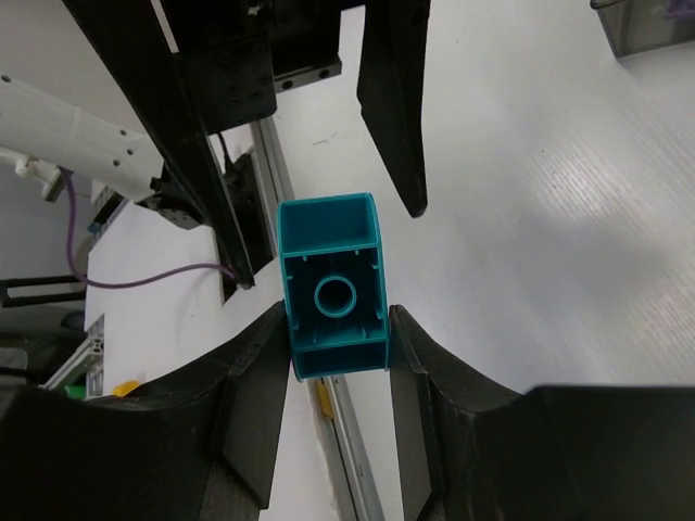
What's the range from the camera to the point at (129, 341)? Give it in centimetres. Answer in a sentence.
Looking through the camera, the point at (129, 341) is about 75.4 centimetres away.

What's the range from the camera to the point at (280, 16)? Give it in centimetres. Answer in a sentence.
Looking through the camera, the point at (280, 16) is about 16.7 centimetres away.

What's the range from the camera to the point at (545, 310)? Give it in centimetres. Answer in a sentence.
Looking through the camera, the point at (545, 310) is about 31.4 centimetres away.

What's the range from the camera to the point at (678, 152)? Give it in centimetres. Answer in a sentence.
Looking through the camera, the point at (678, 152) is about 28.4 centimetres away.

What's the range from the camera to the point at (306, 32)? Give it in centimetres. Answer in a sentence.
Looking through the camera, the point at (306, 32) is about 18.7 centimetres away.

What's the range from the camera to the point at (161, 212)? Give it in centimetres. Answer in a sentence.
Looking through the camera, the point at (161, 212) is about 50.0 centimetres away.

